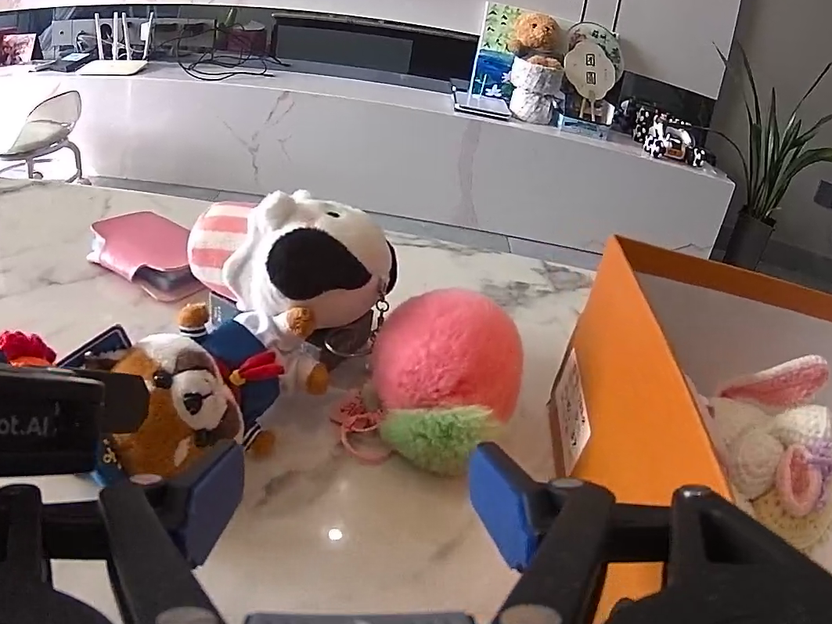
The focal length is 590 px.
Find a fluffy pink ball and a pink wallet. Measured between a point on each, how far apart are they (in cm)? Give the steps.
Fluffy pink ball: at (446, 349), depth: about 25.7 cm
Pink wallet: at (142, 247), depth: about 38.7 cm
Offset across the image: about 19.9 cm
Depth offset = 38.7 - 25.7 = 13.0 cm
Straight-line distance = sqrt(offset across the image^2 + depth offset^2) = sqrt(19.9^2 + 13.0^2) = 23.8 cm
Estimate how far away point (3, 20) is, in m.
1.549
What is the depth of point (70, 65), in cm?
143.8
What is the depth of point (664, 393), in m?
0.182
